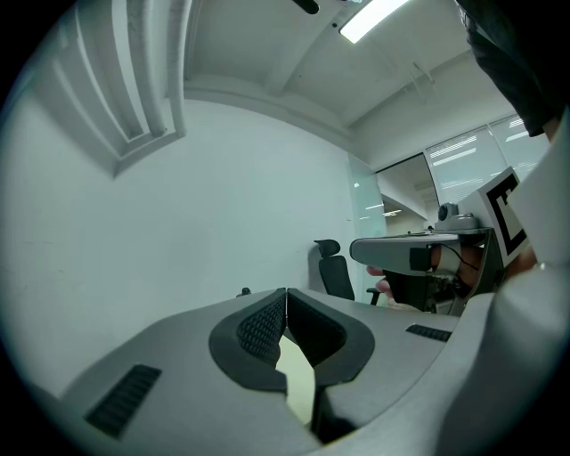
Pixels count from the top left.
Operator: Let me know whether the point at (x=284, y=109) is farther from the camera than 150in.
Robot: no
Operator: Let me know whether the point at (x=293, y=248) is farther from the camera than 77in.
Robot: no
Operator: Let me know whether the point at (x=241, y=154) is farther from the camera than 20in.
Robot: yes
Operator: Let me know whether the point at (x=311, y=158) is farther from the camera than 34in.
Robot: yes
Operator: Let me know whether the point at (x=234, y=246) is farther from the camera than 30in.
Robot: yes
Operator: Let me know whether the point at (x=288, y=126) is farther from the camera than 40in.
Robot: yes
